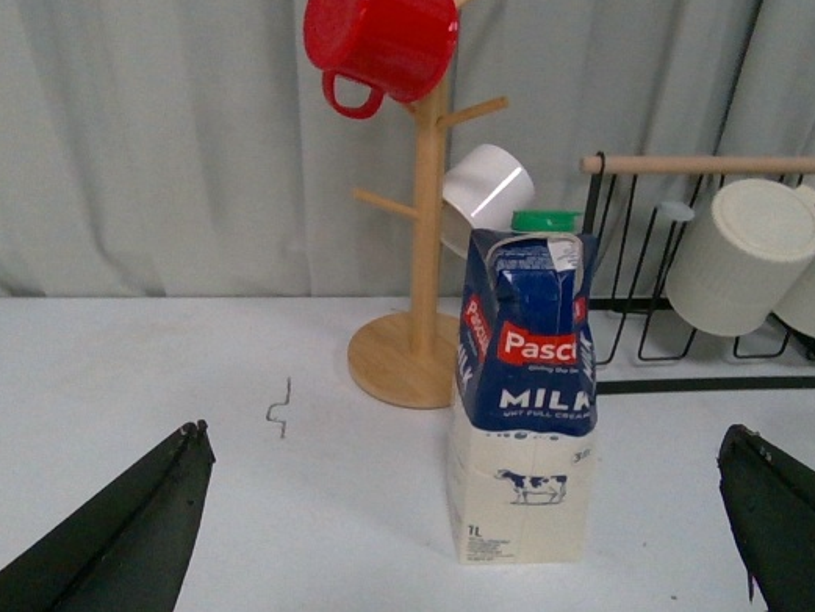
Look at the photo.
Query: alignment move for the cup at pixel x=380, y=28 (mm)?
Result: 16 to the left, 26 up
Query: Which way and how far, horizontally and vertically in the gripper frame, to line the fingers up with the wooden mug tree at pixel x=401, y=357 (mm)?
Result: 4 to the left, 234 down
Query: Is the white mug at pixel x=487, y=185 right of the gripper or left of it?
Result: right
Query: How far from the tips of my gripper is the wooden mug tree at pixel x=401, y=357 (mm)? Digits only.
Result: 419
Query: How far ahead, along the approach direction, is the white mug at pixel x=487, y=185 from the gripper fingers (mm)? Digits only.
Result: 365
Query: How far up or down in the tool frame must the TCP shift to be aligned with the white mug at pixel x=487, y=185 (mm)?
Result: 91 down
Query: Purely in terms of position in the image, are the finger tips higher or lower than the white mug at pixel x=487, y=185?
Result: lower
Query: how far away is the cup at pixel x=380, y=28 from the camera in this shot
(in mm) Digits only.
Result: 340
